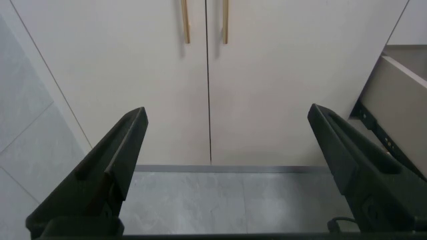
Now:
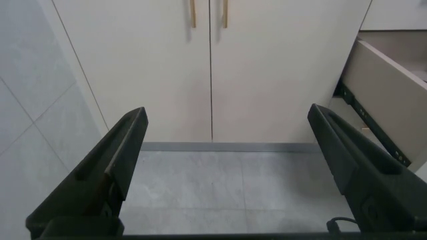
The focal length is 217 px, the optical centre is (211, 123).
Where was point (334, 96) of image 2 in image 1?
[351, 117]
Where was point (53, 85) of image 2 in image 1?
[20, 111]
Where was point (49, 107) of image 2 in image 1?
[15, 137]
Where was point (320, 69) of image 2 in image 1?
[336, 88]
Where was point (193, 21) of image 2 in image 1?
[186, 35]
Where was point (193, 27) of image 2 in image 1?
[187, 42]
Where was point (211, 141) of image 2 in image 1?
[210, 164]
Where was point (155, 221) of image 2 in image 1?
out of view
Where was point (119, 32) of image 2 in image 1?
[98, 48]
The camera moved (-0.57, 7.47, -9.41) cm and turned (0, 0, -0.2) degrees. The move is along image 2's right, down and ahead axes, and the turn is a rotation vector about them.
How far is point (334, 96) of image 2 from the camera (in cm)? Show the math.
Same point in image 1: (351, 117)
Lens distortion: small
With the camera's turn undone = (351, 117) rotated by (0, 0, 0.2) degrees = (351, 117)
Disparity in y = 117 - 96 = 21 px
Pixels from centre = 117 - 123 = -6 px
Depth = (focal length · move down - pixels from centre · move ahead) / disparity = (217 · 7.47 - (-6) · (-9.41)) / 21 = (1620.99 - 56.46) / 21 = 1564.53 / 21 = 74.5 cm
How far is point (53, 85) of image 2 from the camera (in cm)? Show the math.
Same point in image 1: (20, 111)
Lens distortion: small
With the camera's turn undone = (20, 111) rotated by (0, 0, 0.2) degrees = (20, 110)
Disparity in x = 20 - 53 = -33 px
Pixels from centre = 20 - 211 = -191 px
Depth = (focal length · move right - pixels from centre · move ahead) / disparity = (217 · (-0.57) - (-191) · (-9.41)) / (-33) = (-123.69 - 1797.31) / (-33) = -1921 / (-33) = 58.2 cm
